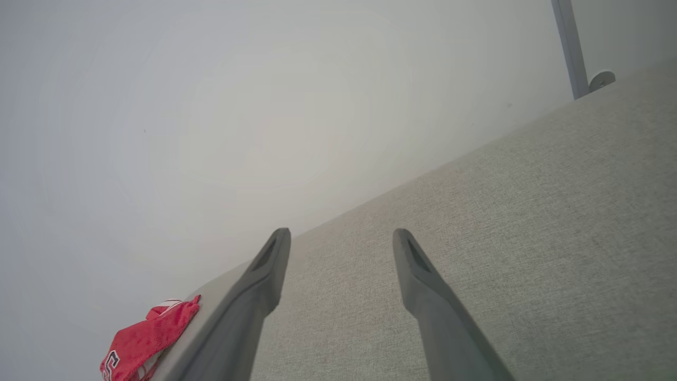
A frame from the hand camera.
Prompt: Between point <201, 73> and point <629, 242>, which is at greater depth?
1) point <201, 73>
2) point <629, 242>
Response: 1

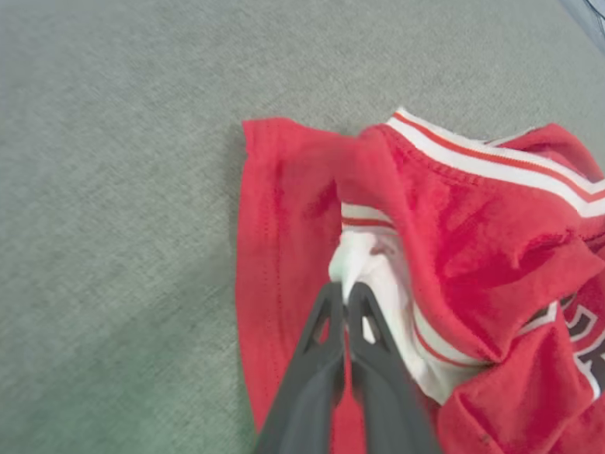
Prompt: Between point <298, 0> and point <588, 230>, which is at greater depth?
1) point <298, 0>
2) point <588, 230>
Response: 1

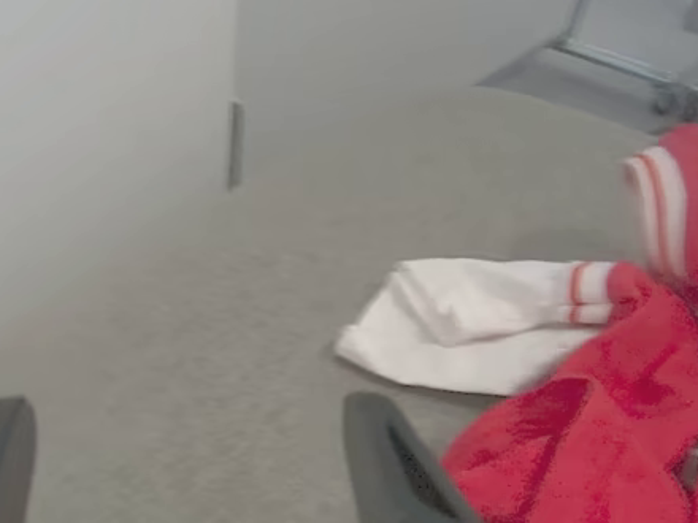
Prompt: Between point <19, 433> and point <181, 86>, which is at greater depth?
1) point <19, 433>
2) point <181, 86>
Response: 2

